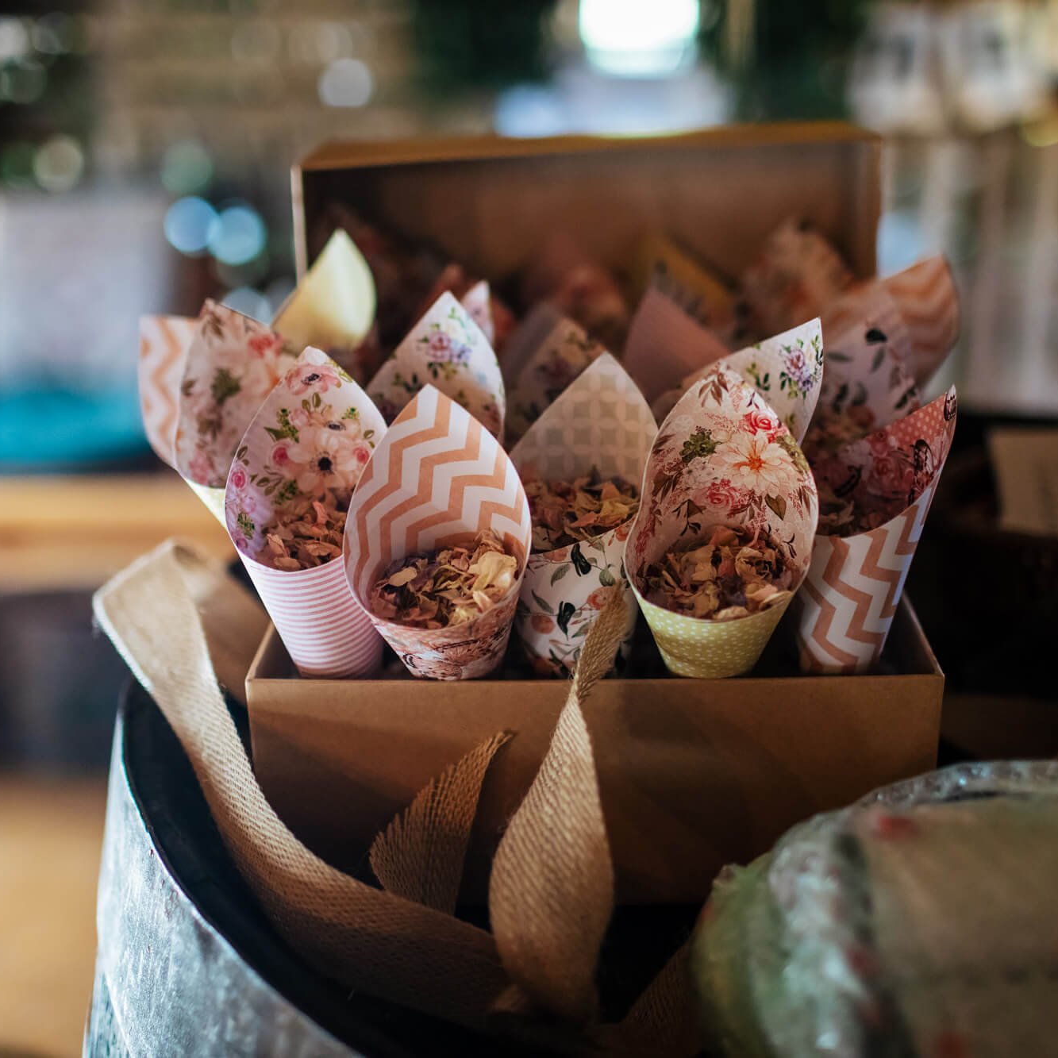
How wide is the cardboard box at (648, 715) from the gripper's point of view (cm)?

26.9

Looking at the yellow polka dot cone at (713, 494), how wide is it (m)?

0.060

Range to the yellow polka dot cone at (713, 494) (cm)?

43.5

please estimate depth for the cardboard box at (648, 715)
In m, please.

0.424

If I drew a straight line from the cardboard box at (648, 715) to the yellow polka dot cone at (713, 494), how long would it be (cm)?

8.0

